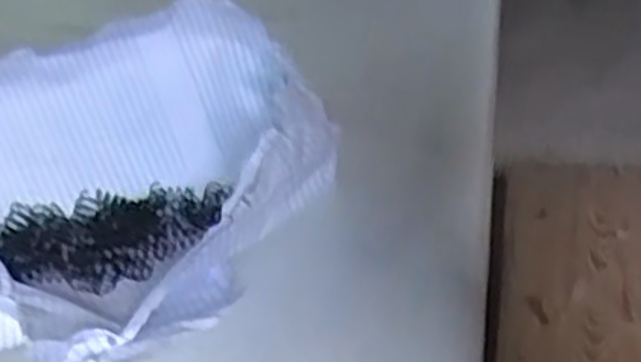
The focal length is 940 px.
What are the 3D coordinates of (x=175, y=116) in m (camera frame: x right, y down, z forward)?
(-0.104, -0.046, 0.678)

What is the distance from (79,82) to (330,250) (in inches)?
8.39

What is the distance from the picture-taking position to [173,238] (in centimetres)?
62.6

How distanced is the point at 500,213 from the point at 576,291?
0.246 m

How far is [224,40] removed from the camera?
67.8cm

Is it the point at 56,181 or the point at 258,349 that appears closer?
the point at 258,349

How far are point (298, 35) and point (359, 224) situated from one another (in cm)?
103.4

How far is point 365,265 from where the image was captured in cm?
59.3

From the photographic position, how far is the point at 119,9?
129.9cm

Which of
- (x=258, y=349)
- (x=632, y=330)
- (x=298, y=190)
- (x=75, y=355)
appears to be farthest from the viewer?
(x=632, y=330)

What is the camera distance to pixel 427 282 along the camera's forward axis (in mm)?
590

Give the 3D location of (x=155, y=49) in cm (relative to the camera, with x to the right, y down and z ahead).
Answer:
(-11.5, -9.2, 66.2)

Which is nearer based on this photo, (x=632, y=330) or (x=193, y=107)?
(x=193, y=107)

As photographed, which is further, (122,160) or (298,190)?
(122,160)

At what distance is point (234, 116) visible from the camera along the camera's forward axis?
27.37 inches

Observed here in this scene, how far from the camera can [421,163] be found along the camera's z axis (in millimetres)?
712

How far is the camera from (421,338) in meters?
0.545

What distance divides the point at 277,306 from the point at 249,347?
0.034 metres

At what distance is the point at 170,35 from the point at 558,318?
3.039ft

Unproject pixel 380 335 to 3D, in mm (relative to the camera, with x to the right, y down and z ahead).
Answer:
(35, 90, 548)

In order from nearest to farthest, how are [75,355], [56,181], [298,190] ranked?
[75,355] → [298,190] → [56,181]

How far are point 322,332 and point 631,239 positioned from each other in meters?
1.138

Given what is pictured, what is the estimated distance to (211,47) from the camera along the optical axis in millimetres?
677
